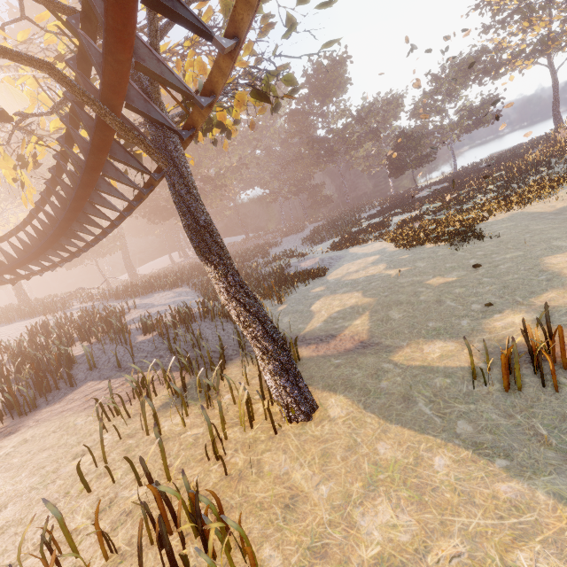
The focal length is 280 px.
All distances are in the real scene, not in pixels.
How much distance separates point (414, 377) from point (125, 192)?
47.1m

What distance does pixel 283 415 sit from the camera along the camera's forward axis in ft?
20.5

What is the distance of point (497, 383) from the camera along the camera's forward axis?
5926mm

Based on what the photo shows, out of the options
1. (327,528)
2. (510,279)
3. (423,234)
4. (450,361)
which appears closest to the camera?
(327,528)

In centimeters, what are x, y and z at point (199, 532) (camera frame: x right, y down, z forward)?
(-108, 320, 365)

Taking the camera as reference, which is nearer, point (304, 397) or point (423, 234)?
point (304, 397)

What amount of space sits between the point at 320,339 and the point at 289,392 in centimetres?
421

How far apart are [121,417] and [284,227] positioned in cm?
7218

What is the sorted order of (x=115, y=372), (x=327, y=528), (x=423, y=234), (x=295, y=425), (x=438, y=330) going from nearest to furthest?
(x=327, y=528)
(x=295, y=425)
(x=438, y=330)
(x=115, y=372)
(x=423, y=234)

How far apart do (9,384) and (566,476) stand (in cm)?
1448

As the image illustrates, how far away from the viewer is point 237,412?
691 centimetres

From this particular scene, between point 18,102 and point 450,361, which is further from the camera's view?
point 450,361

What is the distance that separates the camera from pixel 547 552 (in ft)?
10.6

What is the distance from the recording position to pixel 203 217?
5457 mm

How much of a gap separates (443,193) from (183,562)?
3474 centimetres

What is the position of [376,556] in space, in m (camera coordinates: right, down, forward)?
(1.16, 3.41, 3.54)

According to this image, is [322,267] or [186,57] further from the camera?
[322,267]

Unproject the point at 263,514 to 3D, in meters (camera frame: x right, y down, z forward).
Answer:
(-0.31, 3.54, 4.34)

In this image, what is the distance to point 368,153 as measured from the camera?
202ft

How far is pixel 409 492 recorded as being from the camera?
4.23 meters

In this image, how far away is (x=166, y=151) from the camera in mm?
5180

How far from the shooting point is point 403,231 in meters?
20.4

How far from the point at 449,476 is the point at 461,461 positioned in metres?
0.38
